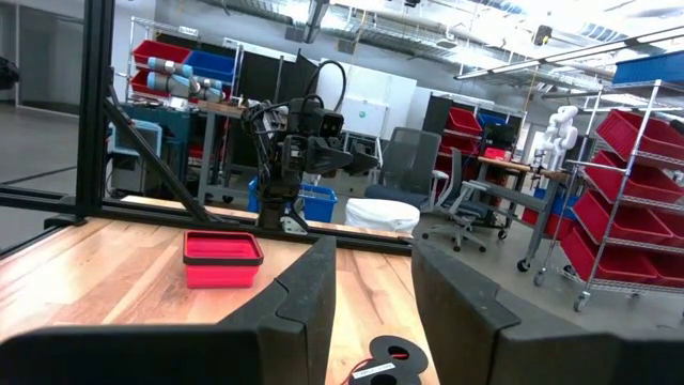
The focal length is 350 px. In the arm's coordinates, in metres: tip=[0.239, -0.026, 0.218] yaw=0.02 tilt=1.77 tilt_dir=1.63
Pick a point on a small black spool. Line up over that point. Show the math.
Small black spool: pixel (388, 345)
Spot straight below the gripper: below the image
Error right in the image ≈ 0.074 m
Error up in the image ≈ 0.268 m
Image right, in the arm's axes = (cos(yaw), sin(yaw)) = (cos(0.02), sin(0.02)) = (1.000, 0.020)
Image up, in the arm's axes = (-sin(yaw), cos(yaw)) = (-0.020, 1.000)
Move = error right * image right + error up * image up = 0.074 * (1.000, 0.020) + 0.268 * (-0.020, 1.000) = (0.069, 0.269) m
Target = tip + move = (0.239, -0.026) + (0.069, 0.269) = (0.308, 0.243) m
Distance to move = sqrt(0.069^2 + 0.269^2) = 0.278 m
Lined up before moving (within 0.02 m)? 0.278 >= 0.02, so no
